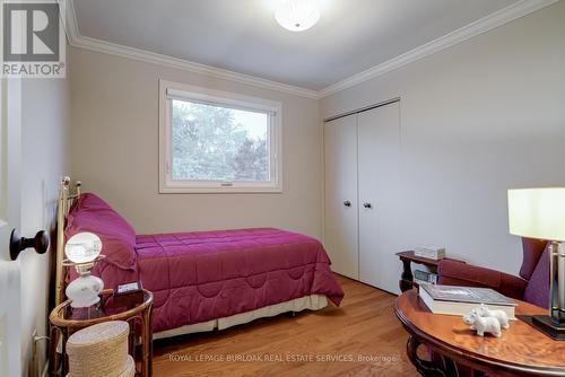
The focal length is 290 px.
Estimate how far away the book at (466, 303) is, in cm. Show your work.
Opposite edges: (418, 296), (516, 305)
Real size ≈ 39.2 cm
Apparent size = sqrt((516 - 418)^2 + (305 - 296)^2) = 98 px
Distance from the camera = focal length * real size / apparent size = 290 * 39.2 / 98 = 116.0 cm
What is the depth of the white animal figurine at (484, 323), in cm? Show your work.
Opposite edges: (463, 317), (501, 333)
Real size ≈ 14.1 cm
Apparent size = sqrt((501 - 463)^2 + (333 - 317)^2) = 41 px
Distance from the camera = focal length * real size / apparent size = 290 * 14.1 / 41 = 99.7 cm
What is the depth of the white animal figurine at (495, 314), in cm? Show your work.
Opposite edges: (478, 306), (509, 325)
Real size ≈ 13.0 cm
Apparent size = sqrt((509 - 478)^2 + (325 - 306)^2) = 36 px
Distance from the camera = focal length * real size / apparent size = 290 * 13.0 / 36 = 104.7 cm
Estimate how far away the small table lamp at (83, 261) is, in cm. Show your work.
Opposite edges: (83, 231), (85, 308)
Real size ≈ 37.2 cm
Apparent size = sqrt((85 - 83)^2 + (308 - 231)^2) = 77 px
Distance from the camera = focal length * real size / apparent size = 290 * 37.2 / 77 = 140.1 cm
